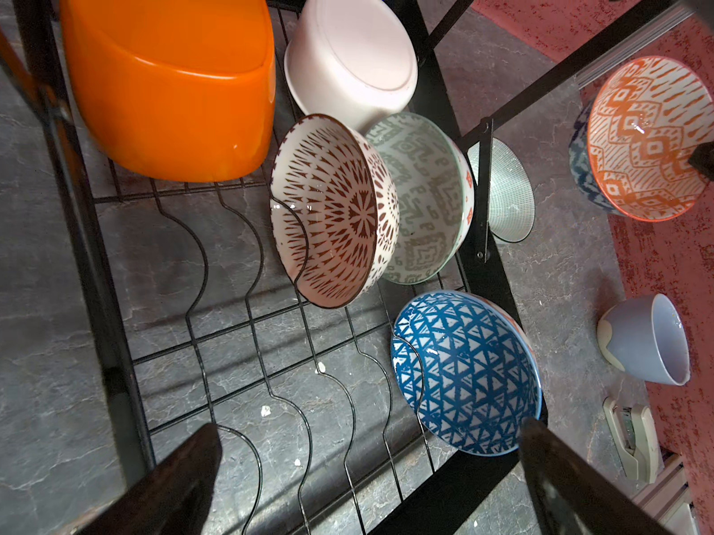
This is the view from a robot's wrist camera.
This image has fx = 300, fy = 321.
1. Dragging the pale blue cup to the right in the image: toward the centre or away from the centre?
away from the centre
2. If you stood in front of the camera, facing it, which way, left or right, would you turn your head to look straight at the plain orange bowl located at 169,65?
right
